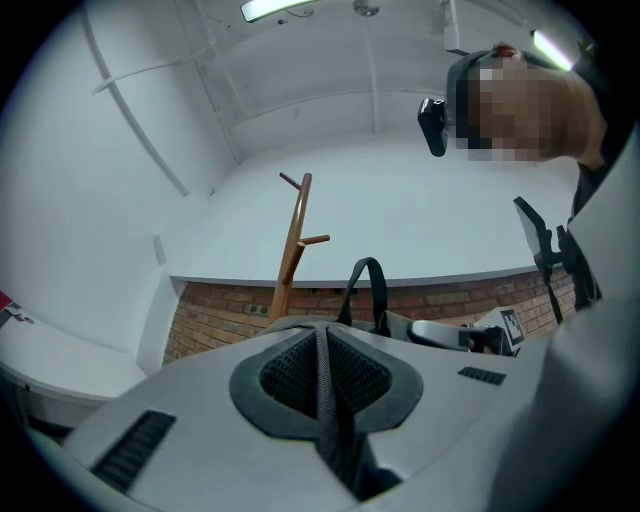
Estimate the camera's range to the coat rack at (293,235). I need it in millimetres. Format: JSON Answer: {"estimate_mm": 353}
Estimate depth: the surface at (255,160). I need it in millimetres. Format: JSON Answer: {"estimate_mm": 1511}
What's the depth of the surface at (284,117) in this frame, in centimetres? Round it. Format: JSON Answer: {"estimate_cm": 129}
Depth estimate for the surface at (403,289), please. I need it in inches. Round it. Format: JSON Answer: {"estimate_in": 24}
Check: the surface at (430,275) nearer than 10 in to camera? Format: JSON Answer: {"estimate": false}
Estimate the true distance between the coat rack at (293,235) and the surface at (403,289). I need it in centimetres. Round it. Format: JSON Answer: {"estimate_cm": 55}
